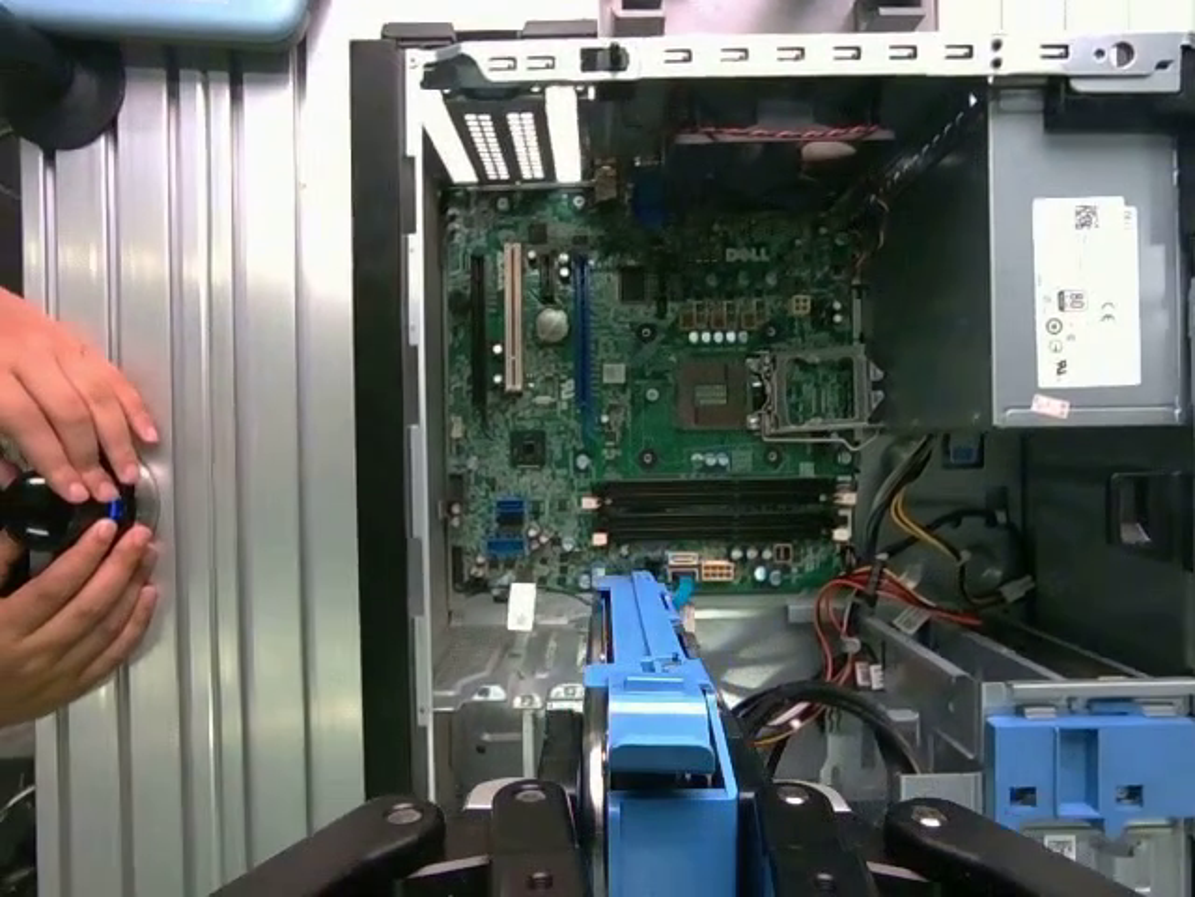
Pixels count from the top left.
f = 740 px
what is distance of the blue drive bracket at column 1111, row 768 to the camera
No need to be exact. ~29 centimeters
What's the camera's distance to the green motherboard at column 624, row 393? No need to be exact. ~45 centimeters
